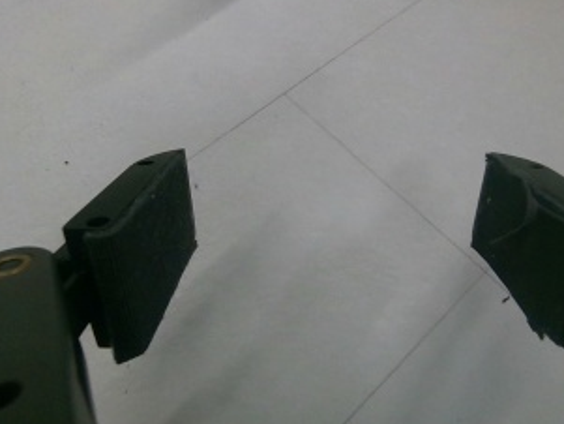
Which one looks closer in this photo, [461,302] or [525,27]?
[461,302]

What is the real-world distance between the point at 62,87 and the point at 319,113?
0.097 metres

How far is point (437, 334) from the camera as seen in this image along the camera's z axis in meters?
0.111

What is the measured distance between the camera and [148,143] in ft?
0.474

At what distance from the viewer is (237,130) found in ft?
0.477

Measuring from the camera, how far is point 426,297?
0.381 ft

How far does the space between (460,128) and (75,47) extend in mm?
151

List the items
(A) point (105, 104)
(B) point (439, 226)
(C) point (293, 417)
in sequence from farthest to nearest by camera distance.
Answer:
1. (A) point (105, 104)
2. (B) point (439, 226)
3. (C) point (293, 417)

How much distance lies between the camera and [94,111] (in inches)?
5.96

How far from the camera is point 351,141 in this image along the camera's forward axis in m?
0.141

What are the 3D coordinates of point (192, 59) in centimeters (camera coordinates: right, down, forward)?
(-3.5, -5.9, 16.1)

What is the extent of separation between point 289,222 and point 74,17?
0.130m

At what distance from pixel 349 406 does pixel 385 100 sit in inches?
4.08

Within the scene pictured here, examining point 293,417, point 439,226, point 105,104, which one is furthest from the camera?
point 105,104

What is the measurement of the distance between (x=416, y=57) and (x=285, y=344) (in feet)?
0.388

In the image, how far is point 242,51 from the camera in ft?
0.529

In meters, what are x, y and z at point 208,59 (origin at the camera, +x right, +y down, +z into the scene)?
(-0.028, -0.059, 0.160)

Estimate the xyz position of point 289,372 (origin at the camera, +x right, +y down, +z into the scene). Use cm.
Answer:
(0.2, 4.3, 10.9)

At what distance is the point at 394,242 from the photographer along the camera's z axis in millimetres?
124

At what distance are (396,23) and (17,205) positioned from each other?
0.154m

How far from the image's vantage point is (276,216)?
13.0cm

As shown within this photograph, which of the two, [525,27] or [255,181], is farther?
[525,27]
